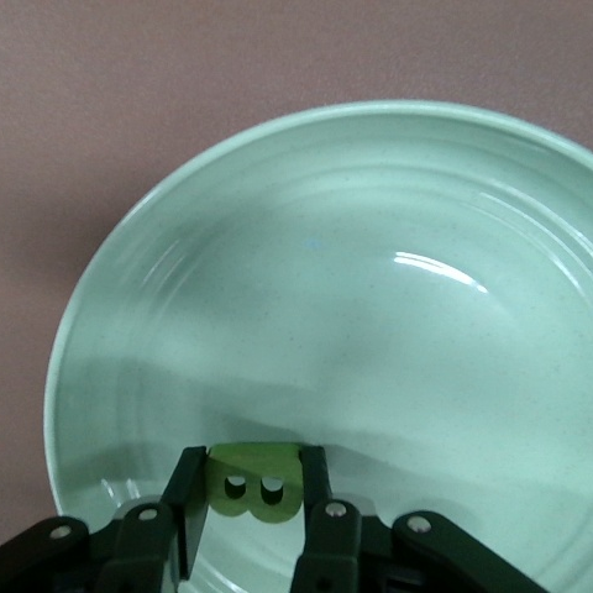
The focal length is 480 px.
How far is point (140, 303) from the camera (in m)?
0.151
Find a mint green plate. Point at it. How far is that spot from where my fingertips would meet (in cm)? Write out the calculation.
Where the fingertips would meet: at (253, 472), depth ≈ 16.4 cm
Mint green plate: at (423, 289), depth ≈ 14.7 cm
Ahead = object depth - fingertip depth = 14.7 - 16.4 = -1.7 cm
Right of the fingertips ≈ 5.4 cm
Down from the fingertips ≈ -6.2 cm
Straight-line distance = sqrt(ahead^2 + right^2 + down^2) = sqrt((-1.7)^2 + 5.4^2 + (-6.2)^2) = 8.4 cm
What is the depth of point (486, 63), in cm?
13.8
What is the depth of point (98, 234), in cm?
15.7
